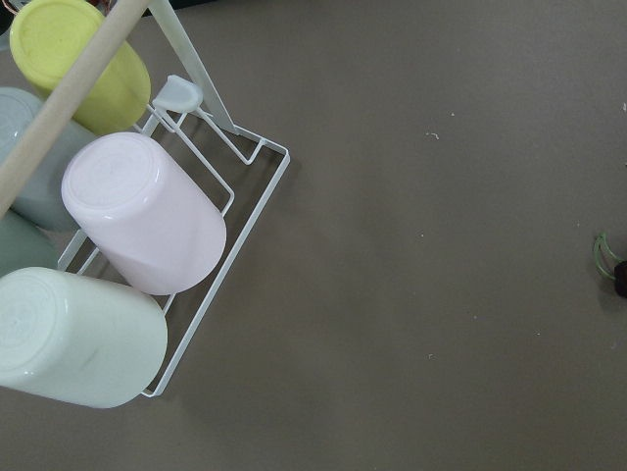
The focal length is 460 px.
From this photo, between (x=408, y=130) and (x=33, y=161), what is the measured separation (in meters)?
0.289

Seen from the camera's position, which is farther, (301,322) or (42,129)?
(301,322)

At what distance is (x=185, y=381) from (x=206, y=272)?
120mm

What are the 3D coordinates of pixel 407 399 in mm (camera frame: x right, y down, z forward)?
(70, 122, 344)

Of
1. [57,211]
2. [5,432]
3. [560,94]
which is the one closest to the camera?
[57,211]

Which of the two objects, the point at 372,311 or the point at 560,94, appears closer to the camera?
the point at 372,311

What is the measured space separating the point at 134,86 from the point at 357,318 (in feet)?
0.771

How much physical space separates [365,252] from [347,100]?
14.3 centimetres

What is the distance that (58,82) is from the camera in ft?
0.848

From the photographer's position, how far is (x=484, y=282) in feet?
1.190

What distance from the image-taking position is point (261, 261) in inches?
14.99

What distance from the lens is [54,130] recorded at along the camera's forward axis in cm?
23.0

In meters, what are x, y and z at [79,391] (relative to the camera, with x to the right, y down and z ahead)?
(-0.122, 0.080, 0.237)

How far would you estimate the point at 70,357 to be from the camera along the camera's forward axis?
217 millimetres

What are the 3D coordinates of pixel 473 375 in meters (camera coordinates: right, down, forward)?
(0.121, 0.104, 0.345)

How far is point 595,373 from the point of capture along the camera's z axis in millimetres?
339

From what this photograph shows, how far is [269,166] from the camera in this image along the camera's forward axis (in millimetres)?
402

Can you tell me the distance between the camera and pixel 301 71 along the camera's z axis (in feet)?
1.400

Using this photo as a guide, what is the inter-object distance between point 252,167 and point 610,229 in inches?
11.87

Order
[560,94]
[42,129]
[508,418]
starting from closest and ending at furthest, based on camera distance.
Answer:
[42,129]
[508,418]
[560,94]

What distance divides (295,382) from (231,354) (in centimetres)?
5.5

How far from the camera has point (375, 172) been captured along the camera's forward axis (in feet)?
1.294
